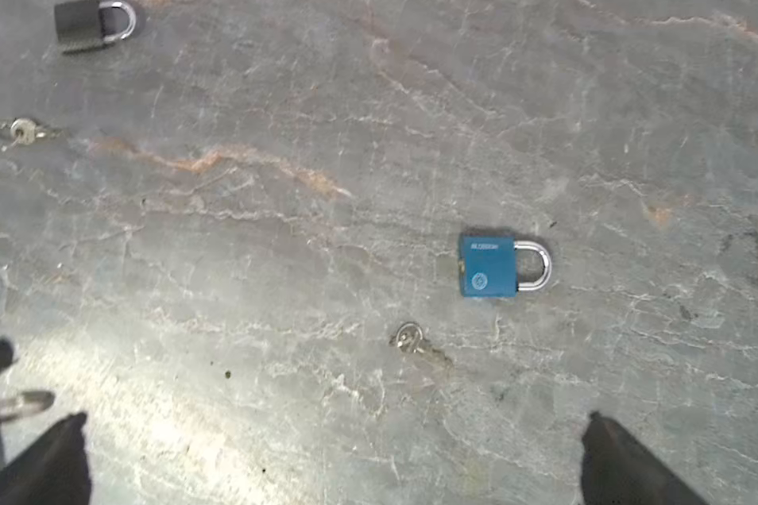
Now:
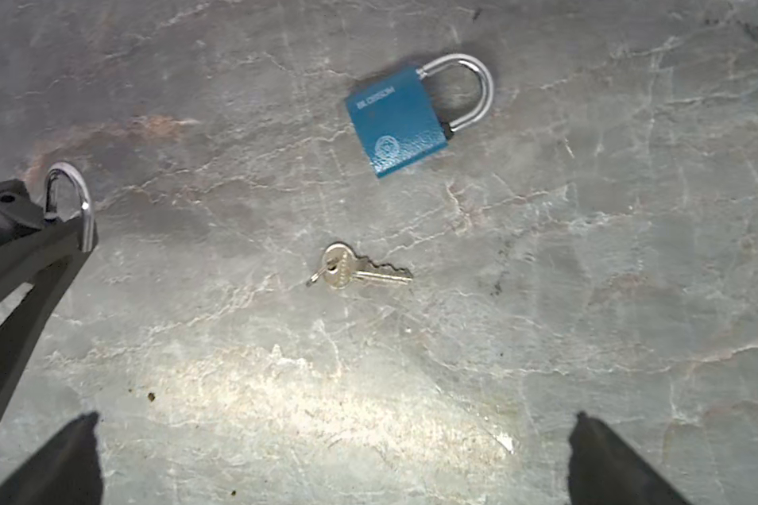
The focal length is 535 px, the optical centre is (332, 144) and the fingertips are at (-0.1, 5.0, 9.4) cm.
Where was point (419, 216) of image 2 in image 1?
[472, 330]
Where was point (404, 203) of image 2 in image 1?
[466, 317]
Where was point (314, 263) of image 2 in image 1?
[392, 329]
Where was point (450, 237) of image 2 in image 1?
[486, 352]
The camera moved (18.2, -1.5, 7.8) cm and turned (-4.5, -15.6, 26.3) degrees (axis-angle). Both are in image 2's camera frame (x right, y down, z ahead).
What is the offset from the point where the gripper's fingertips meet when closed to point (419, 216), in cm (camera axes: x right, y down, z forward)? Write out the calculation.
In image 1: (472, 330)
Lens distortion: small
With the camera's turn undone = (472, 330) rotated by (4.5, 15.6, -26.3) degrees = (705, 182)
Shift in x = 705 − 419 = 286 px
Pixels from centre = 705 − 332 = 373 px
Depth = (focal length × move right − pixels from centre × move ahead) ÷ shift = (535 × 18.2 − 373 × 7.8) ÷ 286 = (9737 − 2909.4) ÷ 286 = 6827.6 ÷ 286 = 23.9 cm
Right of the camera ≈ 3.9 cm
Down from the camera ≈ 3.0 cm
Offset = (right, down, depth) − fingertips = (3.9, 3.0, 23.9) − (-0.1, 5.0, 9.4) = (4.0, -2.0, 14.5) cm
Would closing now pinch that exact spot? no
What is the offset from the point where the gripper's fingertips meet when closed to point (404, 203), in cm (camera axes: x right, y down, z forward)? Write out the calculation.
In image 1: (466, 317)
Lens distortion: small
With the camera's turn undone = (466, 317) rotated by (4.5, 15.6, -26.3) degrees = (691, 172)
Shift in x = 691 − 404 = 287 px
Pixels from centre = 691 − 332 = 359 px
Depth = (focal length × move right − pixels from centre × move ahead) ÷ shift = (535 × 18.2 − 359 × 7.8) ÷ 287 = (9737 − 2800.2) ÷ 287 = 6936.8 ÷ 287 = 24.2 cm
Right of the camera ≈ 3.3 cm
Down from the camera ≈ 2.5 cm
Offset = (right, down, depth) − fingertips = (3.3, 2.5, 24.2) − (-0.1, 5.0, 9.4) = (3.4, -2.5, 14.8) cm
Would closing now pinch that exact spot? no
